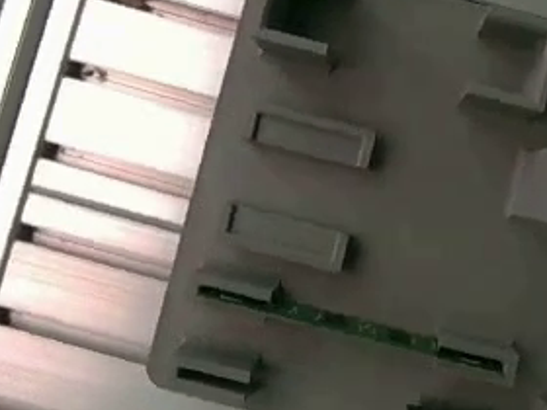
Question: depth from camera for the surface at (0, 135)
Tell me briefly.
Answer: Around 38.5cm.

Question: depth from camera for the surface at (266, 168)
Tell me briefly.
Answer: Around 35.7cm.

Question: depth from camera for the surface at (36, 18)
Tell me briefly.
Answer: Around 38.0cm.

Question: depth from camera for the surface at (378, 81)
Tell me briefly.
Answer: Around 35.1cm.

Question: depth from camera for the surface at (544, 49)
Tell me briefly.
Answer: Around 30.6cm.

Question: depth from camera for the surface at (129, 168)
Tell me briefly.
Answer: Around 37.8cm.

